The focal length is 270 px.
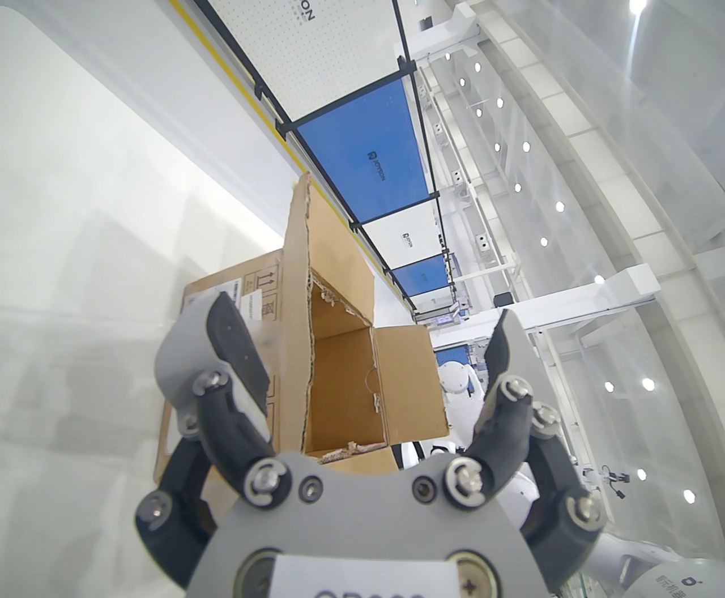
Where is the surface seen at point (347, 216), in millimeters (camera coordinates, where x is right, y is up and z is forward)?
(-252, 998, 3240)

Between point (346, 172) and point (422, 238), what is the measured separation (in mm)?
1471

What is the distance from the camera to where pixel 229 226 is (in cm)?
46.9

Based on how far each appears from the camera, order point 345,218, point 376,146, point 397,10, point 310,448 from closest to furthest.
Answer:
point 310,448, point 397,10, point 376,146, point 345,218

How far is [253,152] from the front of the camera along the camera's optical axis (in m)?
1.785

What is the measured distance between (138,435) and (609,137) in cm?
665.2

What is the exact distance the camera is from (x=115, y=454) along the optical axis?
23.8 centimetres

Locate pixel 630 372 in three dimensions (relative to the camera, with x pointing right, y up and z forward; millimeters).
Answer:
(4735, -1341, 4609)

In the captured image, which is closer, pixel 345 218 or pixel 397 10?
pixel 397 10

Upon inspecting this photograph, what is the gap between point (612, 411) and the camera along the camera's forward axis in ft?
16.570

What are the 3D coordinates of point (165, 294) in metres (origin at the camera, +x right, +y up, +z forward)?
(-0.255, 0.006, 0.330)

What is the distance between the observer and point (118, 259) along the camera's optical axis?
28.7 centimetres

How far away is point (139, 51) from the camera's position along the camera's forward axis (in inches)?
42.67

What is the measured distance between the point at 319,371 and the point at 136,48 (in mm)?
1632

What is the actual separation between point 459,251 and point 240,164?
5.649 m

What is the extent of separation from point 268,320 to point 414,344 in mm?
355

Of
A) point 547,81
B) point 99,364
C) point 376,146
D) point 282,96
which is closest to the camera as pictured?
point 99,364

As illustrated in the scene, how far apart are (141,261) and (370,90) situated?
233.6cm

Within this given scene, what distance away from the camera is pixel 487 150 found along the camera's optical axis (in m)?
6.791

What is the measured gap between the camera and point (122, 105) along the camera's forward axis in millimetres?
326

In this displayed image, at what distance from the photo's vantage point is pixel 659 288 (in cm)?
365.8

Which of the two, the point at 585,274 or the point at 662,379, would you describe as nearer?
the point at 662,379

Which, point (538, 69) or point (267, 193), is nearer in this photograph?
point (267, 193)
